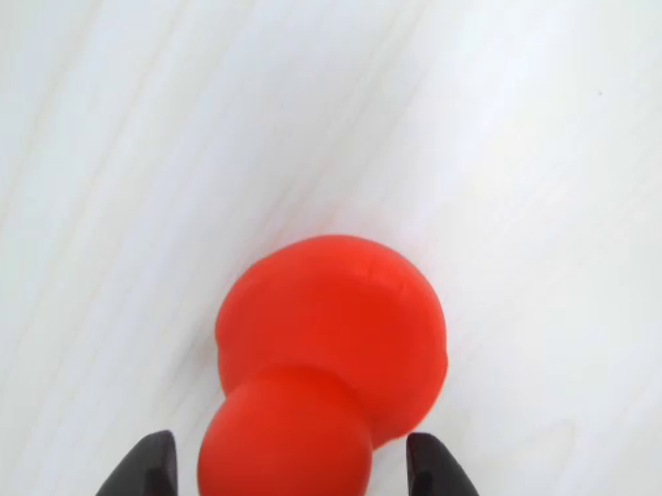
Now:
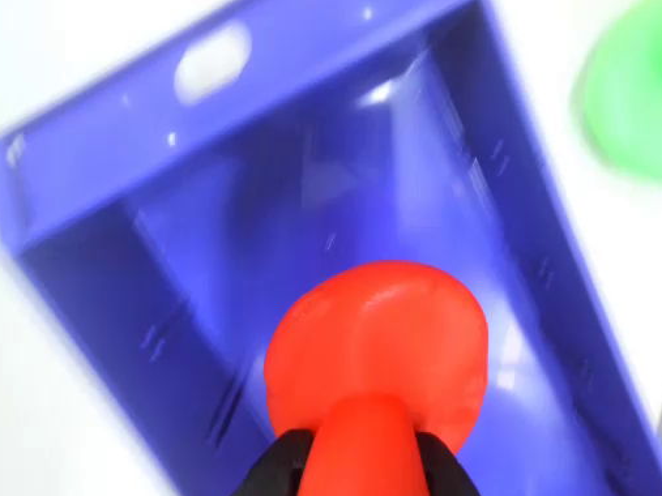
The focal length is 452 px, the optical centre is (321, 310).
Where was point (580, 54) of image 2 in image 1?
out of view
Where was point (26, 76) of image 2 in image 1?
out of view
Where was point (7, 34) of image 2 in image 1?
out of view
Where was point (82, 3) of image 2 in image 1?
out of view
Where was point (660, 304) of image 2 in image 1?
out of view
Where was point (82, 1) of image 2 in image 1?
out of view
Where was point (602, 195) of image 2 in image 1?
out of view
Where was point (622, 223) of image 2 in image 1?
out of view
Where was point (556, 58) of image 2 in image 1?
out of view
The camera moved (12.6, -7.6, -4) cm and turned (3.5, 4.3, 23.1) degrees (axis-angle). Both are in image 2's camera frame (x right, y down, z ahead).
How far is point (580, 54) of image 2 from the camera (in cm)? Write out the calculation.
Match in image 1: out of view, so can't triangulate
Depth ≈ 16.8 cm
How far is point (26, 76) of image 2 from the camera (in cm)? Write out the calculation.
Match in image 1: out of view, so can't triangulate
Depth ≈ 16.3 cm
